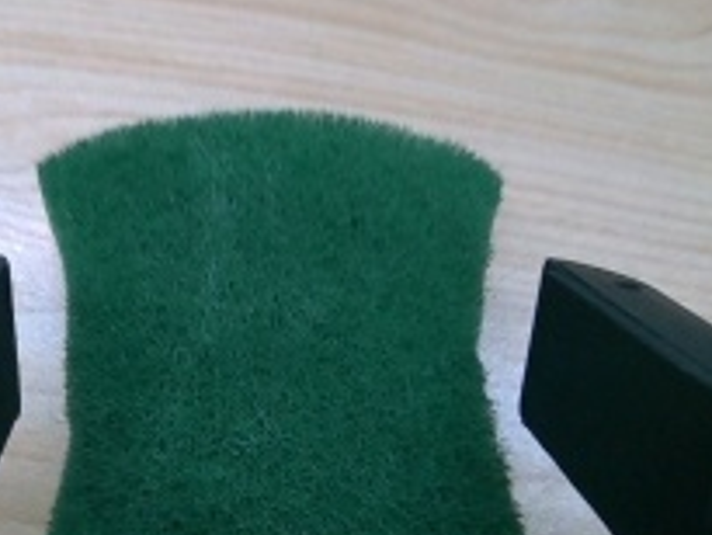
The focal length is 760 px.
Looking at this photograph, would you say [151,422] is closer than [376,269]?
Yes

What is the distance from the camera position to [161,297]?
0.357 ft

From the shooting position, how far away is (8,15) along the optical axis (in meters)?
0.165

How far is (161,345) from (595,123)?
0.115 metres

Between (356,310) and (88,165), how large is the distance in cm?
5.7

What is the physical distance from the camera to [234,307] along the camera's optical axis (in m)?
0.107

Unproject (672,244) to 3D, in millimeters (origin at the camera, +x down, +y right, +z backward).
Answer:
(-4, 61, -164)

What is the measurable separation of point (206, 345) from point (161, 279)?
1.5 cm

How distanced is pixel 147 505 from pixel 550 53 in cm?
14.1

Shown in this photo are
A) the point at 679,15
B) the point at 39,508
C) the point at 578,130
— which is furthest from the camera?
the point at 679,15

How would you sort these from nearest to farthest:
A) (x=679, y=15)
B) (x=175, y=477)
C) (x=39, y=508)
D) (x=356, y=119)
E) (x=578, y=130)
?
1. (x=175, y=477)
2. (x=39, y=508)
3. (x=356, y=119)
4. (x=578, y=130)
5. (x=679, y=15)

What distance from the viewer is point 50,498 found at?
0.118 metres

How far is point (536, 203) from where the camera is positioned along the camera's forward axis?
0.163 metres

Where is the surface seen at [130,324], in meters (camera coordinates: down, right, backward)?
(0.008, -0.033, -0.107)

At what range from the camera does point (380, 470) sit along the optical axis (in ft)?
0.319

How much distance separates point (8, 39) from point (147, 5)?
3.3 cm

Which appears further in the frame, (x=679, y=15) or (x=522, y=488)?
(x=679, y=15)

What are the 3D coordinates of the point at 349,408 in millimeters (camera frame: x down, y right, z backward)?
(19, -1, -101)

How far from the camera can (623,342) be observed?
0.091 m

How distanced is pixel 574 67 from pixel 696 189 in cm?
3.7

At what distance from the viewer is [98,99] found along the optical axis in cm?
15.8

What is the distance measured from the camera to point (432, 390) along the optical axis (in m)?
0.107
